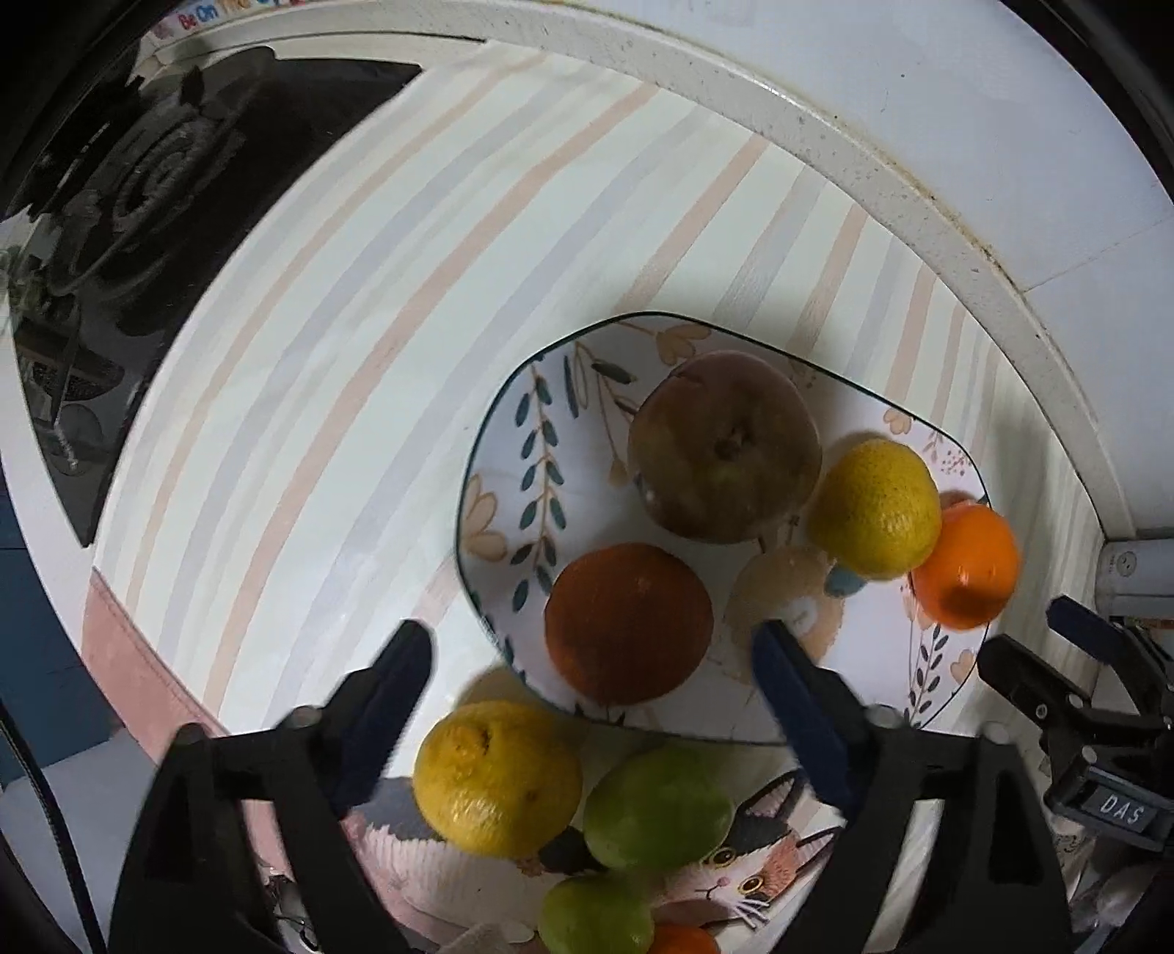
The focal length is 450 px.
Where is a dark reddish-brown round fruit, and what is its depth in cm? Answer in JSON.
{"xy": [629, 622], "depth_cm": 12.1}
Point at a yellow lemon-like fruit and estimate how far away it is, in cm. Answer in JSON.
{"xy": [497, 778], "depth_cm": 11.9}
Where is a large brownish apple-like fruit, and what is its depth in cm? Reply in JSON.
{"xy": [723, 446], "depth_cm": 12.3}
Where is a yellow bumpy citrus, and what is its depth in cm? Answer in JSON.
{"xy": [877, 508], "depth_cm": 13.8}
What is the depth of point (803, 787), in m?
0.183
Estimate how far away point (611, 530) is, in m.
0.175
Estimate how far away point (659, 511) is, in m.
0.136
